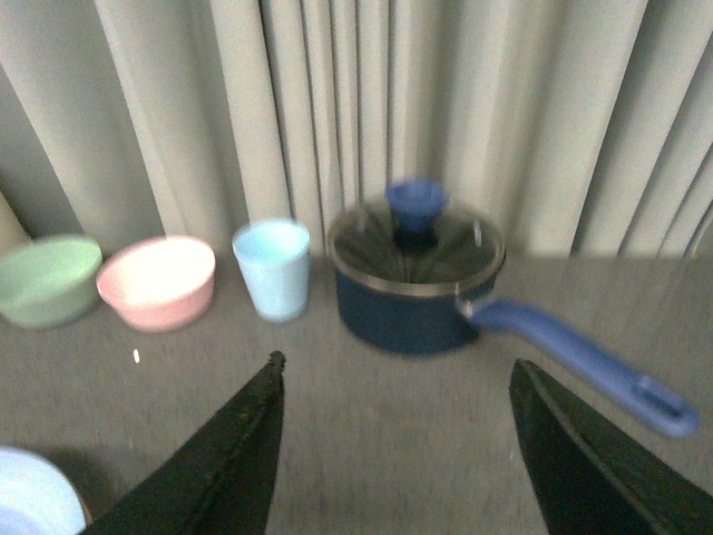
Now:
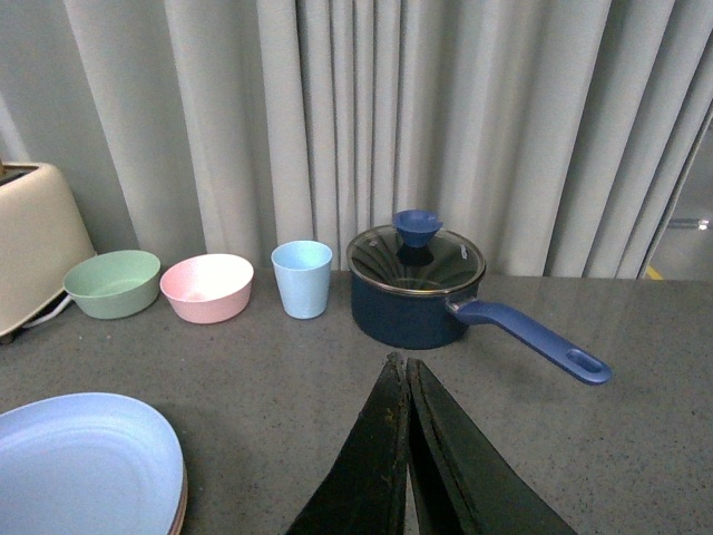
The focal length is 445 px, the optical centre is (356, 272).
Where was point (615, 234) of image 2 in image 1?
[662, 203]
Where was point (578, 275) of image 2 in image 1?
[614, 252]
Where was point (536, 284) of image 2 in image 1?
[563, 267]
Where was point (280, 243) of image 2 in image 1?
[251, 224]
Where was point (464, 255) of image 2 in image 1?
[477, 242]
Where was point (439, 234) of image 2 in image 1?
[445, 214]
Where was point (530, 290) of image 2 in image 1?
[556, 274]
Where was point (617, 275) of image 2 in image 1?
[661, 250]
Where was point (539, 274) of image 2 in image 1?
[567, 251]
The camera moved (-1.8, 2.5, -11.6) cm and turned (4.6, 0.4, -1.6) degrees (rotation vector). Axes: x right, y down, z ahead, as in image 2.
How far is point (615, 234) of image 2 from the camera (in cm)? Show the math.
Same point in image 1: (662, 203)
Lens distortion: small
Corrected for the turn = (662, 203) rotated by (-4.6, -0.4, 1.6) degrees = (656, 248)
Disparity in x = 656 − 615 = 41 px
Pixels from centre = 656 − 356 = 300 px
Depth = (focal length × move right − pixels from centre × move ahead) ÷ disparity = (445 × (-1.8) − 300 × (-11.6)) ÷ 41 = (-801 − (-3480)) ÷ 41 = 2679 ÷ 41 = 65.3 cm
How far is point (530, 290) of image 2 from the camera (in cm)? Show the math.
Same point in image 1: (556, 274)
Lens distortion: small
Corrected for the turn = (556, 274) rotated by (-4.6, -0.4, 1.6) degrees = (552, 315)
Disparity in y = 315 − 290 = 25 px
Pixels from centre = 315 − 272 = 43 px
Depth = (focal length × move down − pixels from centre × move ahead) ÷ disparity = (445 × 2.5 − 43 × (-11.6)) ÷ 25 = (1112.5 − (-498.8)) ÷ 25 = 1611.3 ÷ 25 = 64.5 cm
